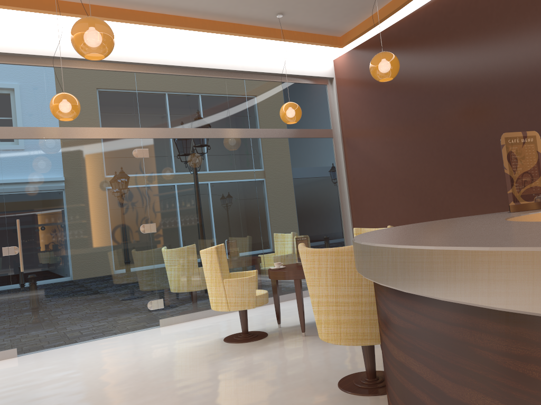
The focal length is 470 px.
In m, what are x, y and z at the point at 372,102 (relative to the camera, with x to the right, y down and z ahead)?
(1.54, -1.53, 7.11)

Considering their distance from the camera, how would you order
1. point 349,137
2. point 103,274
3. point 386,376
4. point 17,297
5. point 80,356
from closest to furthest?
1. point 386,376
2. point 80,356
3. point 17,297
4. point 103,274
5. point 349,137

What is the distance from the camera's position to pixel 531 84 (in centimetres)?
478

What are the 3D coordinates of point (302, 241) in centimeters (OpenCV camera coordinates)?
(36, 44, 526)

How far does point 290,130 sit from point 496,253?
6.76 meters

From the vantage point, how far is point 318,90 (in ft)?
25.4

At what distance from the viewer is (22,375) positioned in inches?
176

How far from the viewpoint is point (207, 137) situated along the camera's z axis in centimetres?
668

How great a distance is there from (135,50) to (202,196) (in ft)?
6.99

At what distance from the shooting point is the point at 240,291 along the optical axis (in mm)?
4703

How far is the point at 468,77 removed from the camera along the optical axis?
555 centimetres

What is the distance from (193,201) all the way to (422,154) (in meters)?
3.19

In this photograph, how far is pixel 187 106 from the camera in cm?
659

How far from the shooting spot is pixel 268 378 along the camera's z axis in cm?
360

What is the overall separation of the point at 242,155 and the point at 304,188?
1.18 meters

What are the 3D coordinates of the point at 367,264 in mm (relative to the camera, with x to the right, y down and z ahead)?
(253, 162, 1223)

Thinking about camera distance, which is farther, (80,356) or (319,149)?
(319,149)

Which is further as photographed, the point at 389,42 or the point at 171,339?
the point at 389,42

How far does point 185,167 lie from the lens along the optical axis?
255 inches

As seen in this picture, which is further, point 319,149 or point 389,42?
point 319,149

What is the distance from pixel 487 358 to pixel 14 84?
19.8 ft

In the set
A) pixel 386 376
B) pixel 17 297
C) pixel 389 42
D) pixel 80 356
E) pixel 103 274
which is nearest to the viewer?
pixel 386 376

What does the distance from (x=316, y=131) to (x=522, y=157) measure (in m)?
5.31
